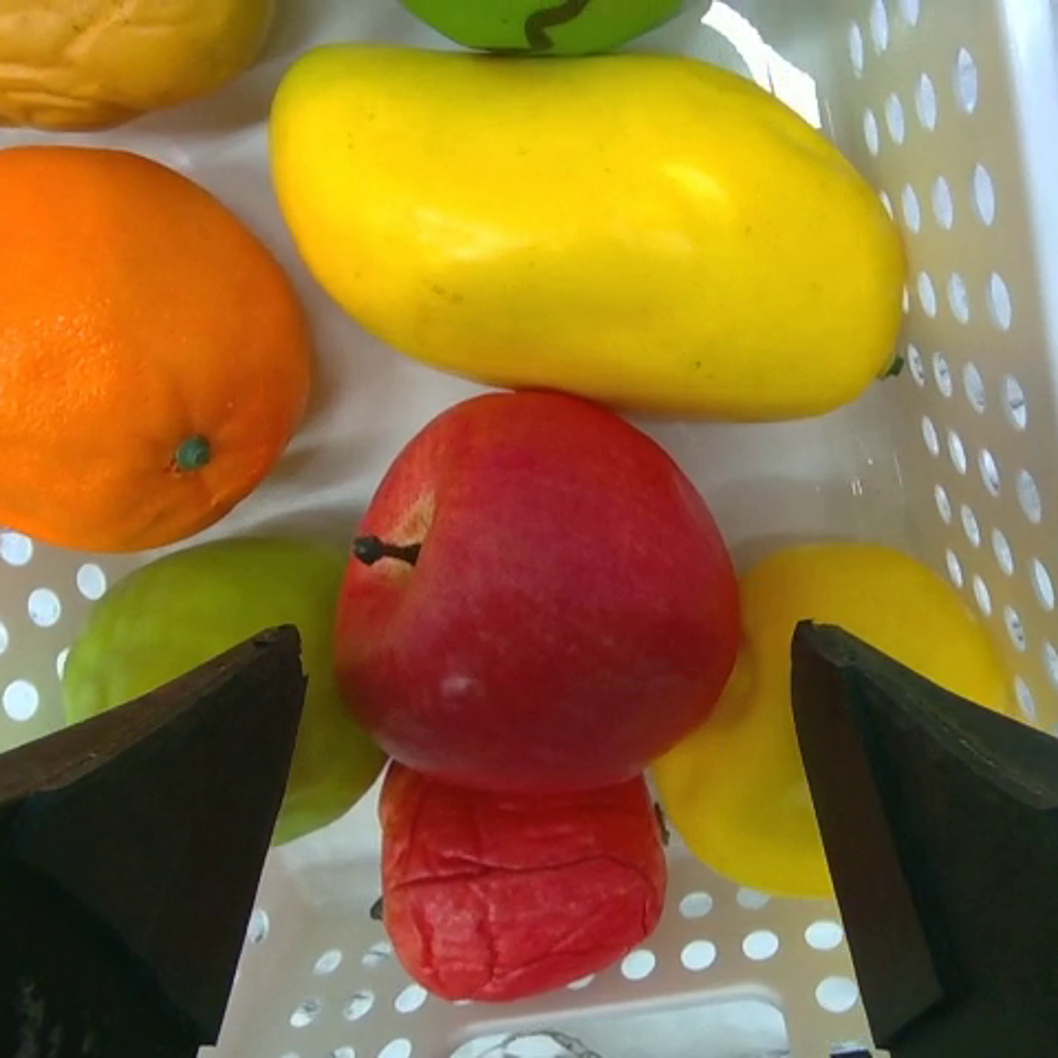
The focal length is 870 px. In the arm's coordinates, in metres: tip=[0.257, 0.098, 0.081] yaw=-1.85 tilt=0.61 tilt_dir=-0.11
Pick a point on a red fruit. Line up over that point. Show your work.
Red fruit: pixel (516, 893)
Going straight down, the gripper lands at: (550, 648)
Error right in the picture ≈ -0.011 m
Error up in the picture ≈ -0.061 m
Picture right, in the arm's axes = (cos(yaw), sin(yaw)) = (cos(-1.85), sin(-1.85)) = (-0.276, -0.961)
Picture up, in the arm's axes = (-sin(yaw), cos(yaw)) = (0.961, -0.276)
Move = error right × picture right + error up × picture up = -0.011 × (-0.276, -0.961) + (-0.061) × (0.961, -0.276) = (-0.056, 0.027) m
New position = tip + move = (0.257, 0.098) + (-0.056, 0.027) = (0.201, 0.125) m
Distance to move = √((-0.056)² + 0.027²) = 0.062 m
Lined up before the move (within 0.02 m)? 0.062 ≥ 0.02, so no
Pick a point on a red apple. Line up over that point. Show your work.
Red apple: pixel (541, 600)
Going straight down, the gripper lands at: (550, 648)
Error right in the picture ≈ 0.001 m
Error up in the picture ≈ 0.012 m
Picture right, in the arm's axes = (cos(yaw), sin(yaw)) = (cos(-1.85), sin(-1.85)) = (-0.276, -0.961)
Picture up, in the arm's axes = (-sin(yaw), cos(yaw)) = (0.961, -0.276)
Move = error right × picture right + error up × picture up = 0.001 × (-0.276, -0.961) + 0.012 × (0.961, -0.276) = (0.011, -0.004) m
New position = tip + move = (0.257, 0.098) + (0.011, -0.004) = (0.268, 0.094) m
Distance to move = √(0.011² + (-0.004)²) = 0.012 m
Lined up before the move (within 0.02 m)? 0.012 < 0.02, so yes
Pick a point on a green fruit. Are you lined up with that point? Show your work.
Green fruit: pixel (197, 600)
Going straight down, the gripper lands at: (550, 648)
Error right in the picture ≈ -0.076 m
Error up in the picture ≈ 0.000 m
Picture right, in the arm's axes = (cos(yaw), sin(yaw)) = (cos(-1.85), sin(-1.85)) = (-0.276, -0.961)
Picture up, in the arm's axes = (-sin(yaw), cos(yaw)) = (0.961, -0.276)
Move = error right × picture right + error up × picture up = -0.076 × (-0.276, -0.961) + 0.000 × (0.961, -0.276) = (0.021, 0.073) m
New position = tip + move = (0.257, 0.098) + (0.021, 0.073) = (0.278, 0.171) m
Distance to move = √(0.021² + 0.073²) = 0.076 m
Lined up (within 0.02 m)? 0.076 ≥ 0.02, so no
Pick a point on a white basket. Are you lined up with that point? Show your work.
White basket: pixel (986, 474)
Going straight down, the gripper lands at: (550, 648)
Error right in the picture ≈ 0.076 m
Error up in the picture ≈ 0.027 m
Picture right, in the arm's axes = (cos(yaw), sin(yaw)) = (cos(-1.85), sin(-1.85)) = (-0.276, -0.961)
Picture up, in the arm's axes = (-sin(yaw), cos(yaw)) = (0.961, -0.276)
Move = error right × picture right + error up × picture up = 0.076 × (-0.276, -0.961) + 0.027 × (0.961, -0.276) = (0.005, -0.080) m
New position = tip + move = (0.257, 0.098) + (0.005, -0.080) = (0.262, 0.018) m
Distance to move = √(0.005² + (-0.080)²) = 0.080 m
Lined up (within 0.02 m)? 0.080 ≥ 0.02, so no
